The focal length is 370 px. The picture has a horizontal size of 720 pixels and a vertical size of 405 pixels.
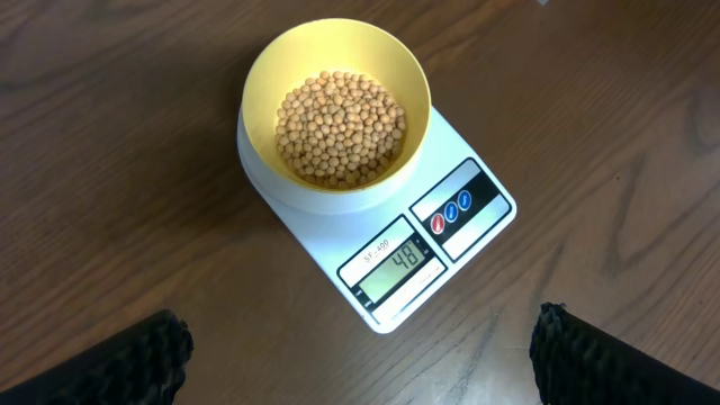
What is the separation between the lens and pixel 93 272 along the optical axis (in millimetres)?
280

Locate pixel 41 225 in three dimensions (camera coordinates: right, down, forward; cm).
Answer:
(-25.4, 1.7, 28.5)

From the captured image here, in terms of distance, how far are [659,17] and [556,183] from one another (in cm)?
21.3

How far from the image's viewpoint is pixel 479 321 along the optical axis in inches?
11.35

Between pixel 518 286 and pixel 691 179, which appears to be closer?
pixel 518 286

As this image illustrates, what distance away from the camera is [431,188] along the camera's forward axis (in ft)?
0.938

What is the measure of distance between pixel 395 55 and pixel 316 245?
14.5 centimetres

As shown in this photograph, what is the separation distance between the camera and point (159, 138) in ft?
1.003

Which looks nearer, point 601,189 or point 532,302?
point 532,302

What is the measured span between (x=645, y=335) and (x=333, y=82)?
1.051ft

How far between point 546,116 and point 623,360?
305 mm

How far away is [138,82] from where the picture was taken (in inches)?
12.42

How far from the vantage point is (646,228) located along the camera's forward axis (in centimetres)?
31.2

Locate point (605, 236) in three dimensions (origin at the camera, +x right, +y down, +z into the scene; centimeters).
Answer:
(20.6, 2.8, 30.8)

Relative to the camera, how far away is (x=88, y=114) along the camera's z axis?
0.307 metres

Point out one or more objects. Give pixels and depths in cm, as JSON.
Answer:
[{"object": "scale", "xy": [326, 243], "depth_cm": 27.1}, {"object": "bowl", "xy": [336, 45], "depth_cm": 25.8}]

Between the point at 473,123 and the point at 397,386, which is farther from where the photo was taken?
the point at 473,123

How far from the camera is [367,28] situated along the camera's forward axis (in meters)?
0.242
